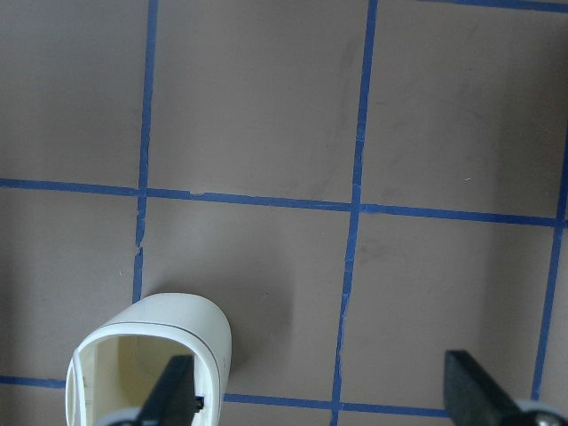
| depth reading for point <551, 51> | 0.449 m |
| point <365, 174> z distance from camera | 0.463 m |
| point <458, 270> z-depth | 0.472 m |
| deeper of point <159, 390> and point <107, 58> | Point <107, 58> |
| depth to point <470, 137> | 0.458 m |
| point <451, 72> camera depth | 0.452 m |
